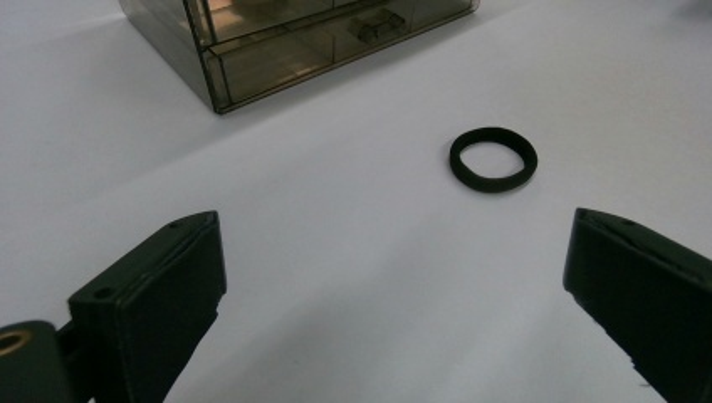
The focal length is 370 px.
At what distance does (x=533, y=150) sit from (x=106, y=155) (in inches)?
8.58

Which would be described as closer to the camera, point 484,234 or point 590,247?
point 590,247

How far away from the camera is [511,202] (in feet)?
0.593

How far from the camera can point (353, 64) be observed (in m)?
0.241

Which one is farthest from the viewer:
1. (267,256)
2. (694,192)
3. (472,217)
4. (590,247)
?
(694,192)

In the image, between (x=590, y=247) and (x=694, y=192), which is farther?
(x=694, y=192)

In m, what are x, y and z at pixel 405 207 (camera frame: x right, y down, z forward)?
(0.023, 0.003, 0.174)

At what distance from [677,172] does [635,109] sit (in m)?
0.055

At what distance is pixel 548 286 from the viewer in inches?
6.07

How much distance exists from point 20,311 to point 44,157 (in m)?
0.080

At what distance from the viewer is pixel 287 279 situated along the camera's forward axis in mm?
147

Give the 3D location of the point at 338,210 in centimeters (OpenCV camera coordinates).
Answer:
(-0.8, 0.4, 16.9)

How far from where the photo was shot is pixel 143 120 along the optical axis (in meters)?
0.194

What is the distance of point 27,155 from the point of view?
0.173 metres

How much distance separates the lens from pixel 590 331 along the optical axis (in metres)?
0.144

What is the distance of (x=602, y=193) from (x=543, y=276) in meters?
0.069

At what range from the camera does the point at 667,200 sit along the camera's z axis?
19.1 centimetres

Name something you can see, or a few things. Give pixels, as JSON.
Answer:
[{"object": "ring", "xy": [492, 158]}]
